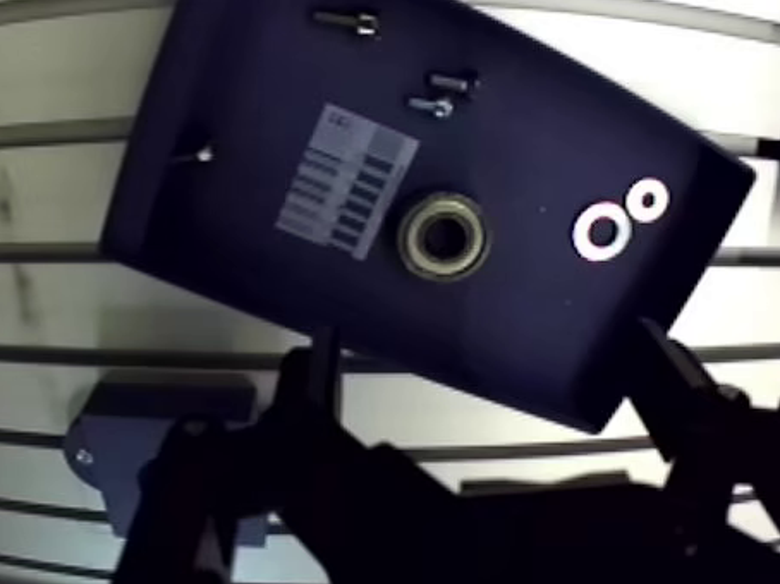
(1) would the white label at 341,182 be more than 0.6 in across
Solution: Yes
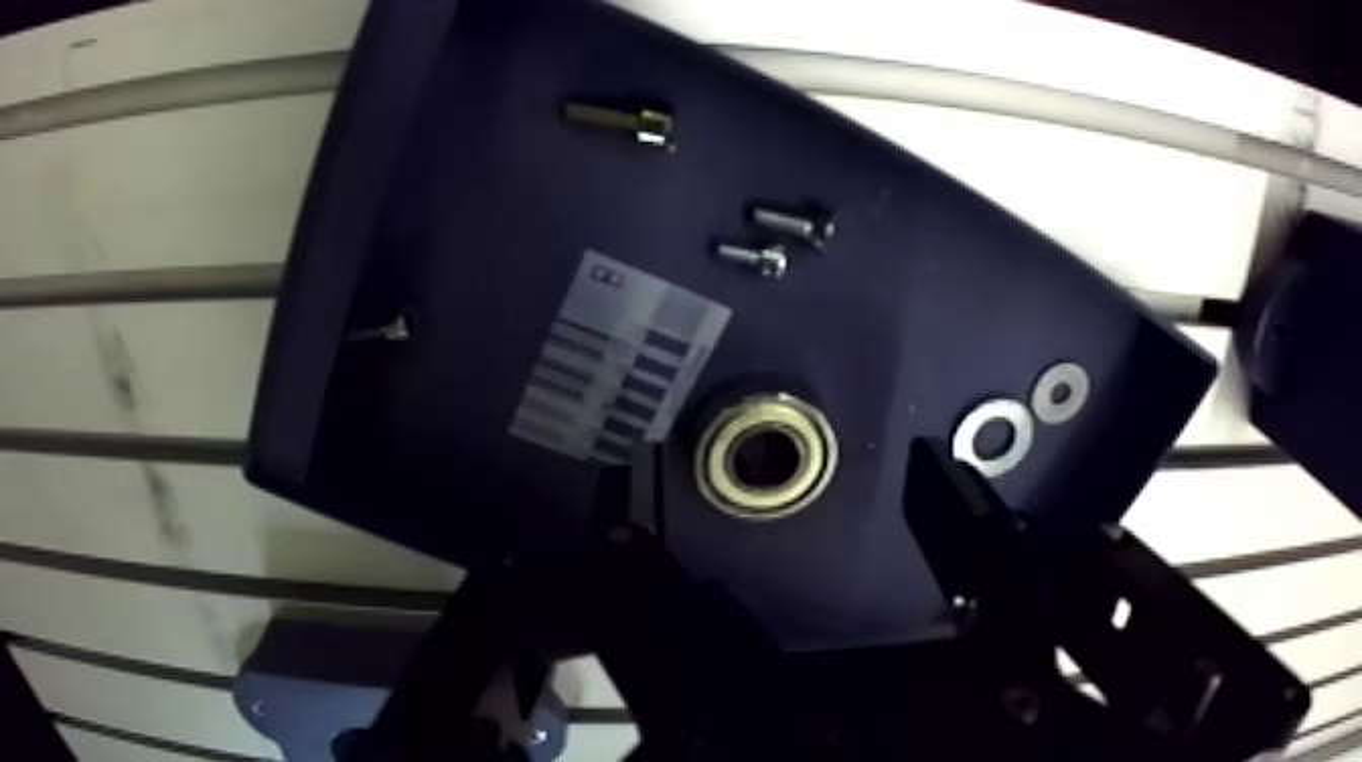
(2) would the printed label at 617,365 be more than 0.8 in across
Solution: Yes
